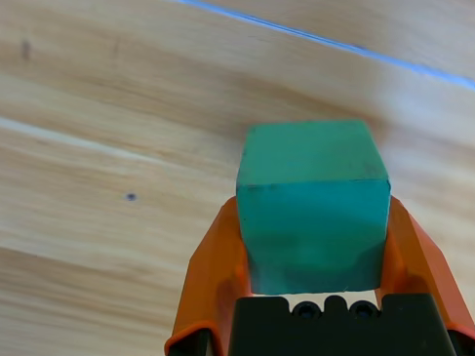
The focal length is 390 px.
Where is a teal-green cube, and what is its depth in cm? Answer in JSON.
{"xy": [313, 187], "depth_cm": 10.3}
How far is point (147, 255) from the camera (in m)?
0.196
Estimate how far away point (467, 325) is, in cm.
8.7
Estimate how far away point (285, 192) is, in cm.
10.4
